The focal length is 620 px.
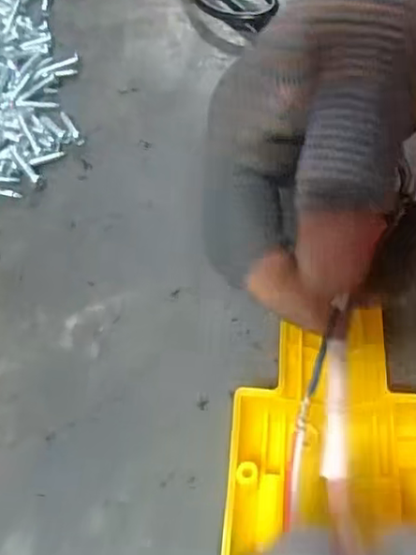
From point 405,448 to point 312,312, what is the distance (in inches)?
2.45

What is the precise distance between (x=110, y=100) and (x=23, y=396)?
0.465 feet

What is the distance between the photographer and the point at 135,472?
216mm

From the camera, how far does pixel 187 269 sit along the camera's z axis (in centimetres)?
24.7

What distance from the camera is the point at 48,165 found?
27.8cm

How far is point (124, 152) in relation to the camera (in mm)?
281

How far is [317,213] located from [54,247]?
0.454 ft

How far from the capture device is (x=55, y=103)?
29.5 cm

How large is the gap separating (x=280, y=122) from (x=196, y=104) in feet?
0.412

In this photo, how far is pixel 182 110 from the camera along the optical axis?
286 mm

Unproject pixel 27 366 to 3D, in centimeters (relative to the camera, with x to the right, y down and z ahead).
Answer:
(-6.1, 2.9, 23.4)

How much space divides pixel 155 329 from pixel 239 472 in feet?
0.226

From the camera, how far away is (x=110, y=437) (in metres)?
0.220

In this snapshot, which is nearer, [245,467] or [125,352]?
[245,467]

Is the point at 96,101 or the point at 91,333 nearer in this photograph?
the point at 91,333

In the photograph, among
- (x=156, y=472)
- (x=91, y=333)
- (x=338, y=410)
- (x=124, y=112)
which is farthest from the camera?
(x=124, y=112)

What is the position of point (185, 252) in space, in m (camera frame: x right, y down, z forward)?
(-0.008, -0.011, 0.249)

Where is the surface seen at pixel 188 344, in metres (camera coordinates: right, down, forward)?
(-0.006, 0.023, 0.232)

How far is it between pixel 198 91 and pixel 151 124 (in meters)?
0.028

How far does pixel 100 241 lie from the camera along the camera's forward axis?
0.258 metres

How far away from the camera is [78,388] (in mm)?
229

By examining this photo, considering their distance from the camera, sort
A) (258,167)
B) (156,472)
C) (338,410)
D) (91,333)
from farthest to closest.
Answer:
(91,333), (156,472), (258,167), (338,410)

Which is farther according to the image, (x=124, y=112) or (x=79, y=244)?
(x=124, y=112)
